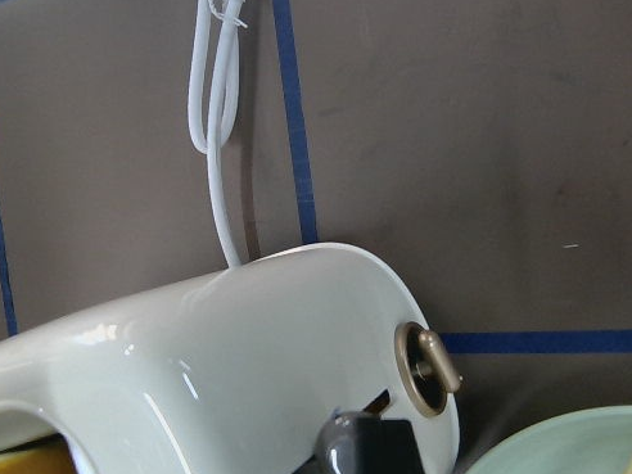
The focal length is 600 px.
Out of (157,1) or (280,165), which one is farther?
(157,1)

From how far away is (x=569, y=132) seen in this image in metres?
0.249

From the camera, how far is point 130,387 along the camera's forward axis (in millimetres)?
157

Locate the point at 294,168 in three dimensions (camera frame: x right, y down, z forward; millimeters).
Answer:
(-11, -35, 312)

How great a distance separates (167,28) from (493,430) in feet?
0.900

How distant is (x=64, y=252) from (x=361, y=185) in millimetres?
215

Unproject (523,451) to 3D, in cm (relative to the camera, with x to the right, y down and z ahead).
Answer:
(8.8, 9.2, 25.1)

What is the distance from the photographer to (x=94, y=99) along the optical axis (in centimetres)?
37.2

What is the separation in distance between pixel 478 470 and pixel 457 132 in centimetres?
15.0

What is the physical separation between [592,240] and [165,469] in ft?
0.629

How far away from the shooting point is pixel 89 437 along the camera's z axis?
0.539 ft

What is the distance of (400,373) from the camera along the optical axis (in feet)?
0.741

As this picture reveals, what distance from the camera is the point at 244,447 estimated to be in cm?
15.2

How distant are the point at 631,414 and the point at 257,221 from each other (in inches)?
7.80

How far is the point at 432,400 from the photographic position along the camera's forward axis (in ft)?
0.778

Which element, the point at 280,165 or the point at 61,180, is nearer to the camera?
the point at 280,165

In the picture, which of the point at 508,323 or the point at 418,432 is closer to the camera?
the point at 418,432

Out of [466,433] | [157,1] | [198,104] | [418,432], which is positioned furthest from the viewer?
[157,1]

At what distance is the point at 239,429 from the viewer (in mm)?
153

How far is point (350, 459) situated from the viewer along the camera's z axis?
145 millimetres

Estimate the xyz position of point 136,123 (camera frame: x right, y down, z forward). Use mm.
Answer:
(-106, -67, 358)

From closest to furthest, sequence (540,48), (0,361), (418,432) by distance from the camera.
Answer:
(0,361) → (418,432) → (540,48)

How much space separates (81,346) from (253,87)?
19.0 centimetres
